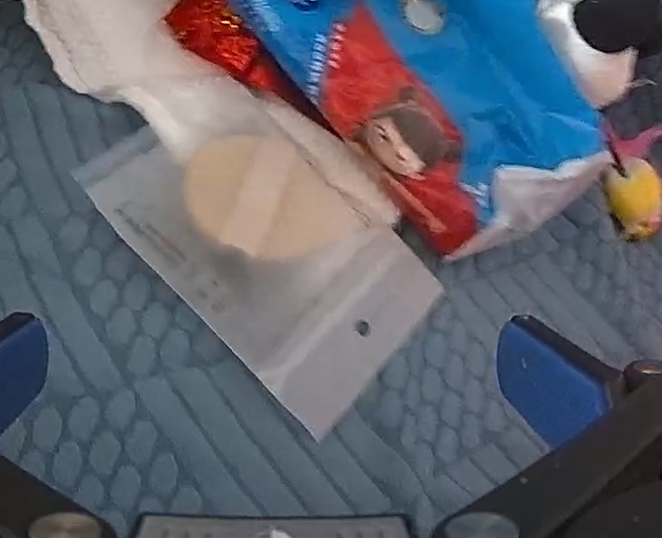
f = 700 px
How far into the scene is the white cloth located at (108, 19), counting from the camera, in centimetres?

That's 25.3 cm.

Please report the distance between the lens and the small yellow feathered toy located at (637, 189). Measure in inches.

12.5 in from the camera.

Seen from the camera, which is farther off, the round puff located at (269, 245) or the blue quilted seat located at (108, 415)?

The round puff.

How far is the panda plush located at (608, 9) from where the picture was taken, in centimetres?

Its depth is about 25.4 cm.

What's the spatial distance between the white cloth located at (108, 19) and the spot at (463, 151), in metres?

I'd say 0.147 m.

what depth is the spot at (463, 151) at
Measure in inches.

Looks like 10.2 in.

